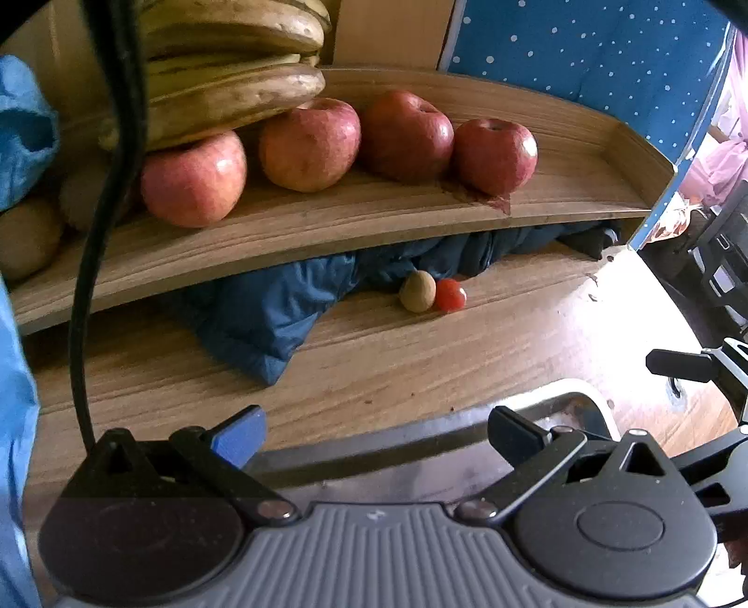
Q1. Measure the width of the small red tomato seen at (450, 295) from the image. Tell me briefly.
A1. About 2.4 cm across.

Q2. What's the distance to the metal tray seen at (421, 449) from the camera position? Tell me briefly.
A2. About 19.6 cm from the camera.

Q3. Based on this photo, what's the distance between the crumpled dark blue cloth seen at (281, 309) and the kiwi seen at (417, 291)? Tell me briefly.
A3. I'd say 9.8 cm.

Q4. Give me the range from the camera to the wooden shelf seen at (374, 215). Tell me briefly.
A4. Depth: 21.3 cm.

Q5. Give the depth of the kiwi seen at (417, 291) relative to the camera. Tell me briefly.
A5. Roughly 24.5 cm.

